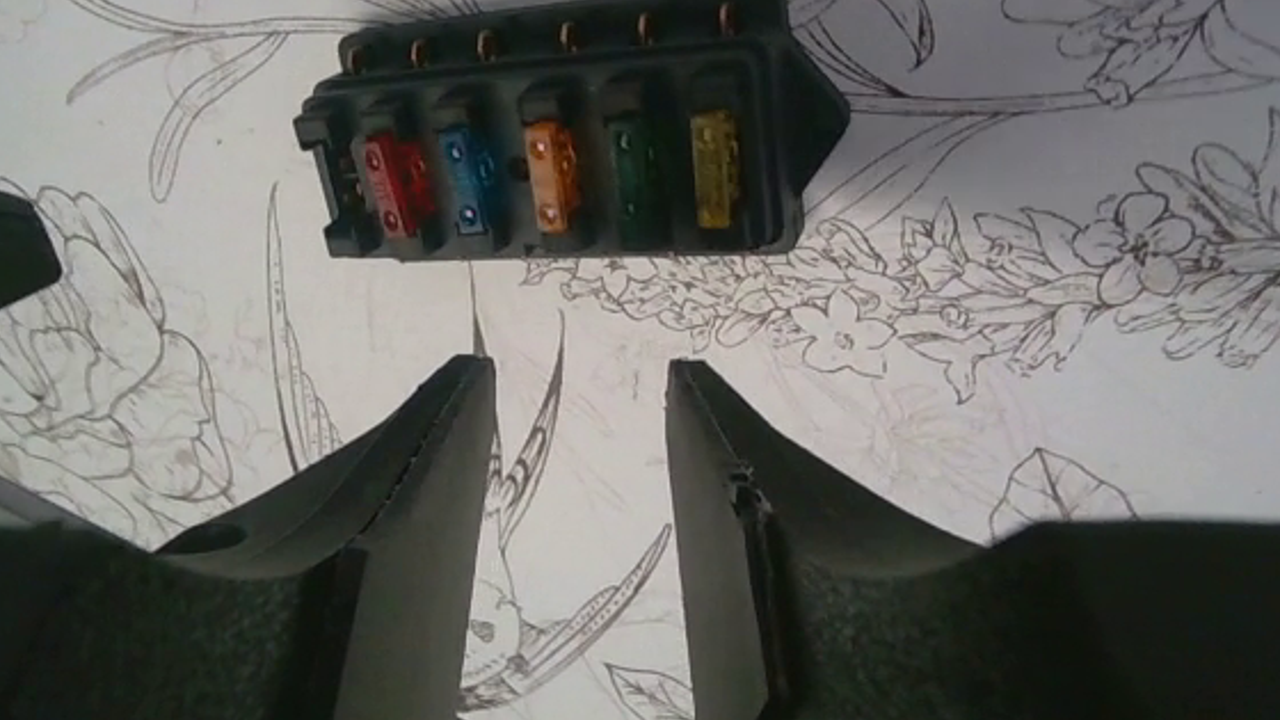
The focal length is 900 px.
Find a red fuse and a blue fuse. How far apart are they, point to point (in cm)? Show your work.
Red fuse: at (394, 163), depth ~ 17.0 cm
Blue fuse: at (472, 168), depth ~ 16.6 cm
Gap across the image ~ 1.5 cm
Depth gap = 17.0 - 16.6 = 0.4 cm
Total distance = sqrt(gap across the image**2 + depth gap**2) = sqrt(1.5**2 + 0.4**2) = 1.6 cm
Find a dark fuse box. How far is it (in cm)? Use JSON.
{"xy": [668, 122], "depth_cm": 15.5}
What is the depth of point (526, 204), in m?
0.17
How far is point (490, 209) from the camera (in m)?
0.17
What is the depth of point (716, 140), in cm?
14.9
